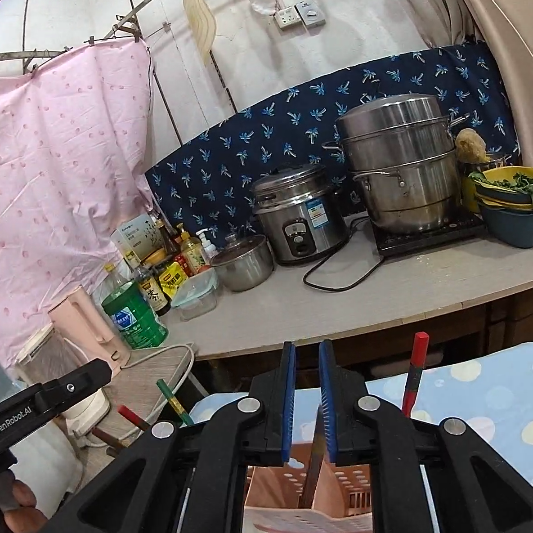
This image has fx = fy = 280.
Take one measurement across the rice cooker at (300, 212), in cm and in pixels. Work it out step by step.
True size: about 22.3 cm
Endpoints: (262, 225), (336, 201)
Size in the image = sqrt((336 - 262)^2 + (225 - 201)^2) = 78 px
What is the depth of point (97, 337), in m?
0.540
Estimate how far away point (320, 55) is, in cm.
78.8
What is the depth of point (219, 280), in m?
0.824
